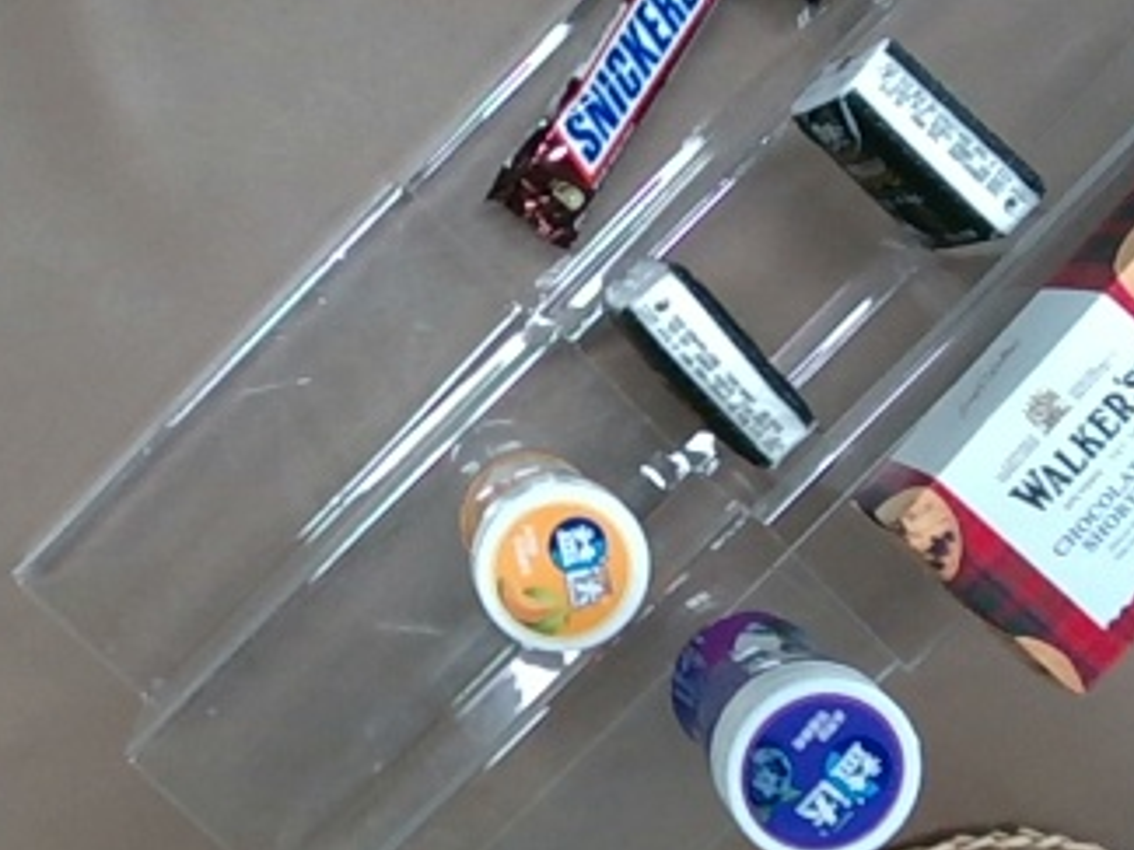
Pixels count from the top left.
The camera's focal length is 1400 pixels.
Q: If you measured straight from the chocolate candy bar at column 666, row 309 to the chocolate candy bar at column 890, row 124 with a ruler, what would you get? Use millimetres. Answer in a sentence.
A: The distance of the chocolate candy bar at column 666, row 309 from the chocolate candy bar at column 890, row 124 is about 89 millimeters.
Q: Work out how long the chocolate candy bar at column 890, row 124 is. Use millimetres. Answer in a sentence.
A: Judging from the image, the chocolate candy bar at column 890, row 124 is about 77 millimeters long.
